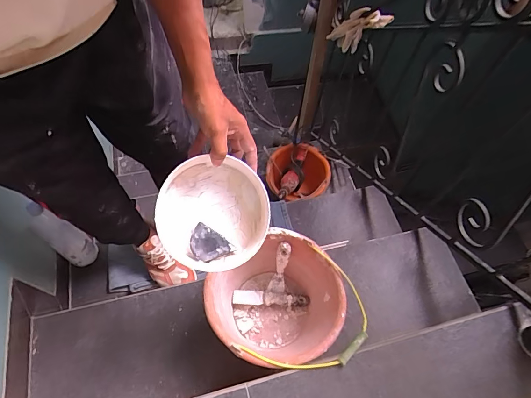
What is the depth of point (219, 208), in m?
0.541
